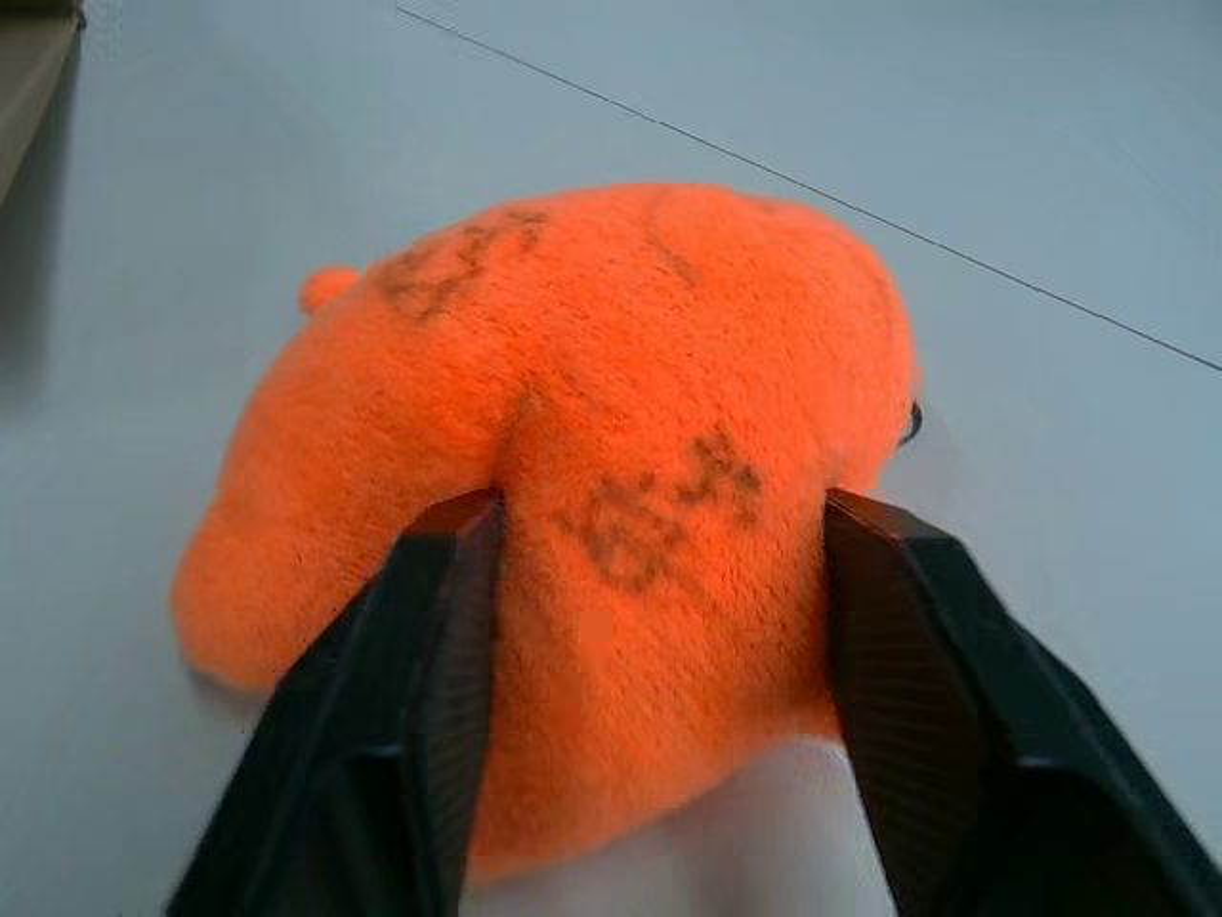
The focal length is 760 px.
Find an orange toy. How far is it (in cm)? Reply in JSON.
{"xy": [655, 362], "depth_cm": 9.1}
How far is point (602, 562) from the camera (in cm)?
8.5
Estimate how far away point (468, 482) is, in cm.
9.4
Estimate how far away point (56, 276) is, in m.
0.166
